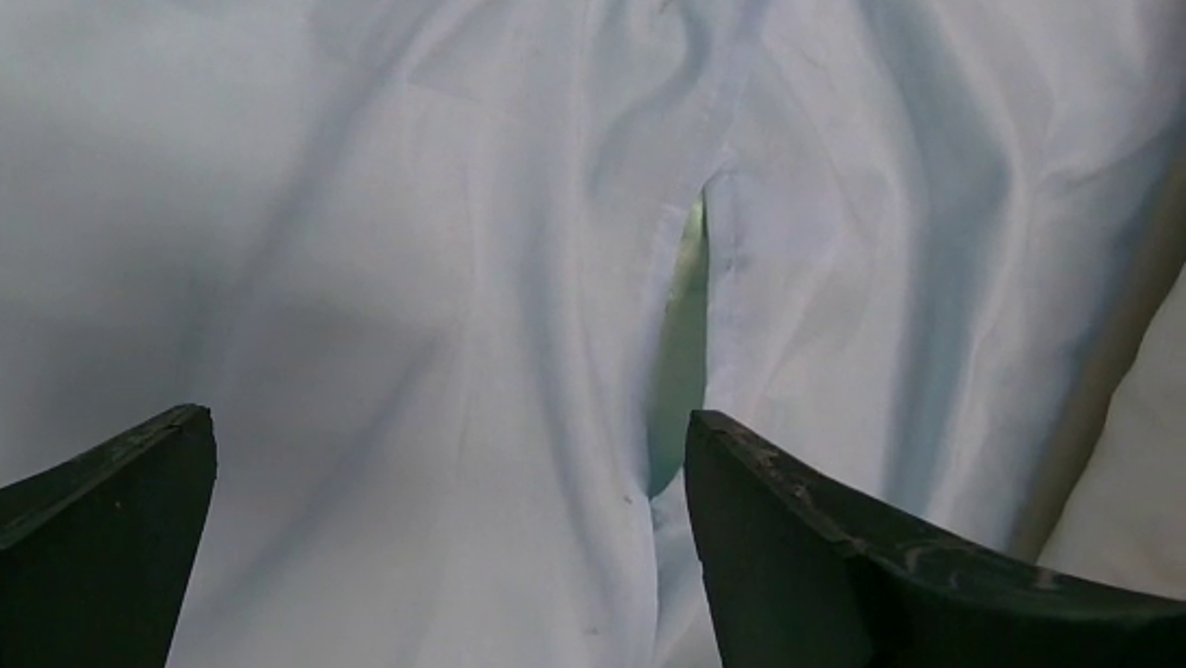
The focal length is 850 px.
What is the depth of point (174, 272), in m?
0.26
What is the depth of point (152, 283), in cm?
25.4
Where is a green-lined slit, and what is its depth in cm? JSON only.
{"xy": [677, 324], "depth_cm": 31.2}
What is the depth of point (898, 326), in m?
0.35
